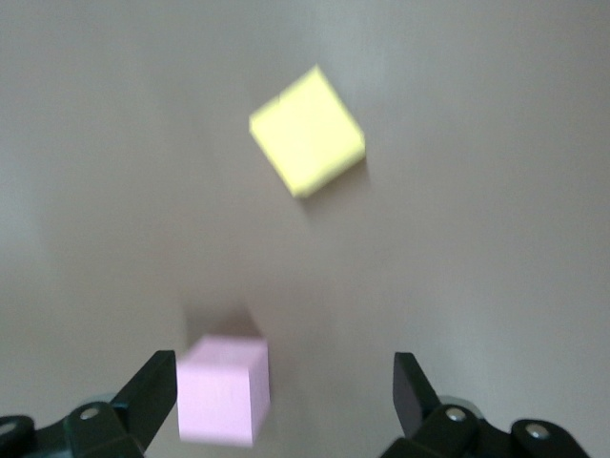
excess range of pixel x=507, y=342 relative to the yellow block @ x=307, y=143 (millimetres) ... 49
the pink block @ x=225, y=389 observed depth (millimetres) ... 294
pixel x=482, y=137 camera distance (millimetres) ... 301
